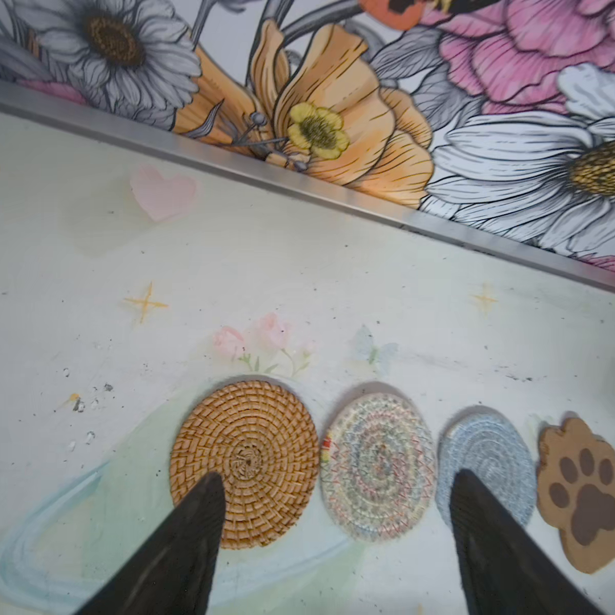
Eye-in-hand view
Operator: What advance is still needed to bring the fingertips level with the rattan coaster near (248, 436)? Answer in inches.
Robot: 5.1 inches
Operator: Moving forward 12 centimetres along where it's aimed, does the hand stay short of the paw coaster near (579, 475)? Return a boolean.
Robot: true
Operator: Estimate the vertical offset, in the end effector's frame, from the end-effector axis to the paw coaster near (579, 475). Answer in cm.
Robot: 21.5 centimetres down
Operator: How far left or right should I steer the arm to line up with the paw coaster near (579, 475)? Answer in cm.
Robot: 24.1 centimetres to the right
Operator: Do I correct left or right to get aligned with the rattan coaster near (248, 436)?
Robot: left
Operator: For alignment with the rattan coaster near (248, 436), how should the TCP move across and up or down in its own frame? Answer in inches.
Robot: 2.7 inches to the left, then 4.7 inches down
